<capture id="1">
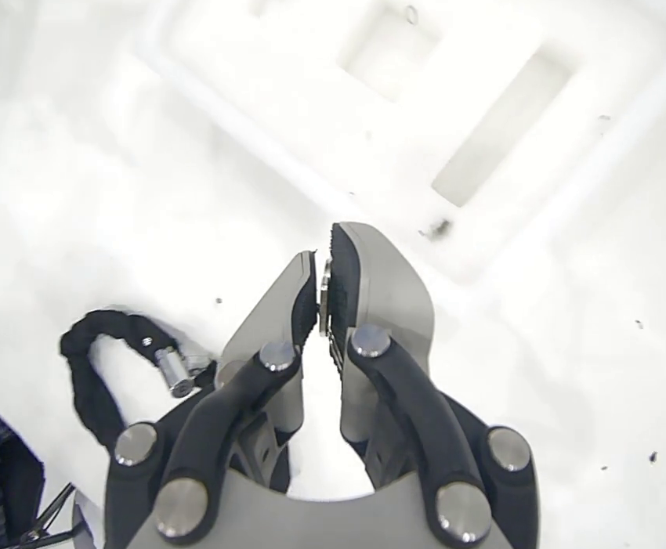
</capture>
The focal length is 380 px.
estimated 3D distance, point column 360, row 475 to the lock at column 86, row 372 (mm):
269
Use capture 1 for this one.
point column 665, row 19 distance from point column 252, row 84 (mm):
242
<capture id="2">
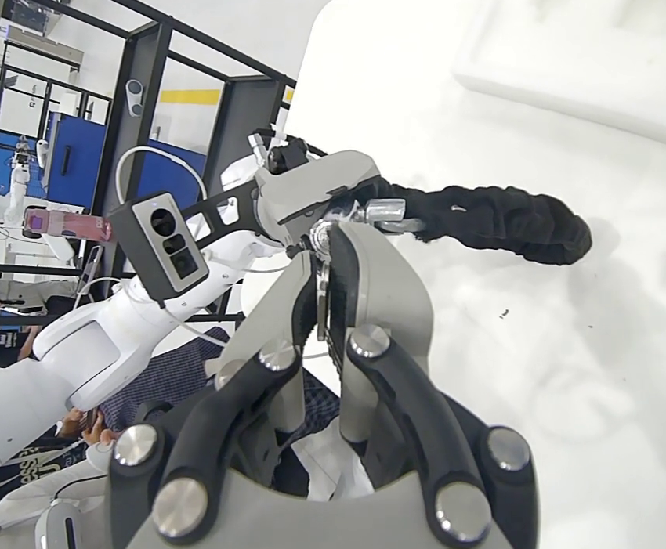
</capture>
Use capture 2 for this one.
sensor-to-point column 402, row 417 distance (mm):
74
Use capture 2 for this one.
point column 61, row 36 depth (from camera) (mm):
4706
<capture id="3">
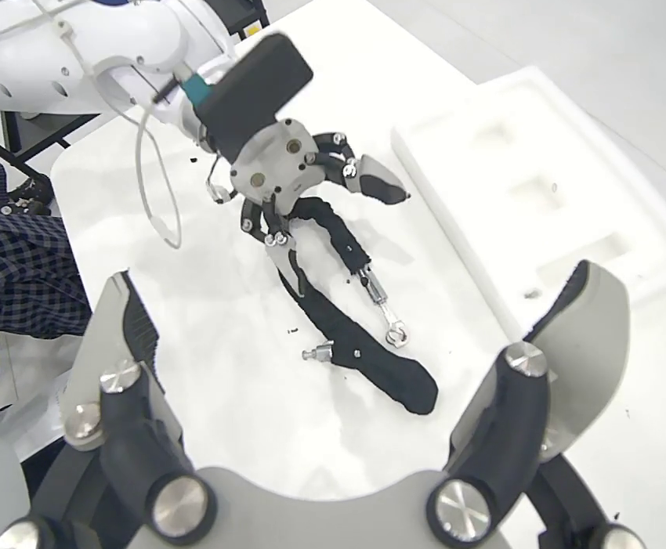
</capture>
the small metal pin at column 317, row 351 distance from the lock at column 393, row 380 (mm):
86
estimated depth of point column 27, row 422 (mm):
706
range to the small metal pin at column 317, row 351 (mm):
407
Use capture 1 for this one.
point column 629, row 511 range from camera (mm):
252
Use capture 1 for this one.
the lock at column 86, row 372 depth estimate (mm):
355
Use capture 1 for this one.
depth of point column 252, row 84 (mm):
245
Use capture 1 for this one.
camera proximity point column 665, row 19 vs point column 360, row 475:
point column 665, row 19
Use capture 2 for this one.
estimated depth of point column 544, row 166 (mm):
376
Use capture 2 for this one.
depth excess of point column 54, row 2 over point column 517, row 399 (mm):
603
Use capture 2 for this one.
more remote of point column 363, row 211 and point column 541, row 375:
point column 541, row 375
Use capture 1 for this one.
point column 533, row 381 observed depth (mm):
258
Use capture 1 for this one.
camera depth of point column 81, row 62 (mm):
321
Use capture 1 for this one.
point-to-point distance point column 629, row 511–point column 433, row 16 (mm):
355
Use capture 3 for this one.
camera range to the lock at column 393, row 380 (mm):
372
